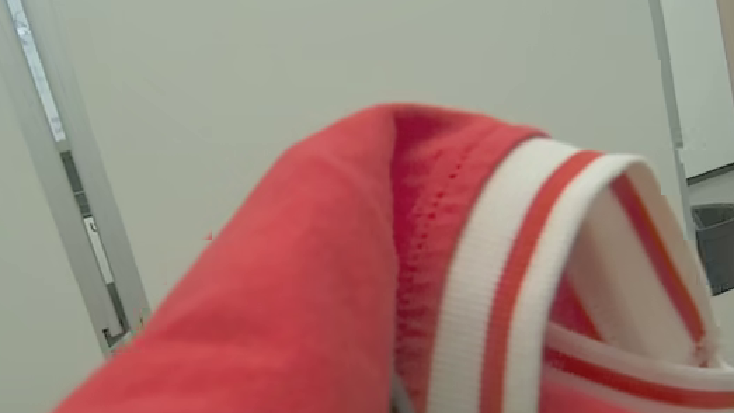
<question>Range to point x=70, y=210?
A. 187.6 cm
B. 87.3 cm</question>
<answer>B.</answer>
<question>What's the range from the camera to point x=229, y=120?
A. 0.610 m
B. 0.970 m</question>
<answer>B.</answer>
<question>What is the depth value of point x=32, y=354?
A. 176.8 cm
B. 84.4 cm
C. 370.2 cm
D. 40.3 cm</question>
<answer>B.</answer>
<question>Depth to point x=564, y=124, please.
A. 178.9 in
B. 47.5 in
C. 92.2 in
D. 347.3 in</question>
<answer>B.</answer>
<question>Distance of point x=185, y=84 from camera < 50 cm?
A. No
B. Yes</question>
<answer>A.</answer>
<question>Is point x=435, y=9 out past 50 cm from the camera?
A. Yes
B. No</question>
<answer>A.</answer>
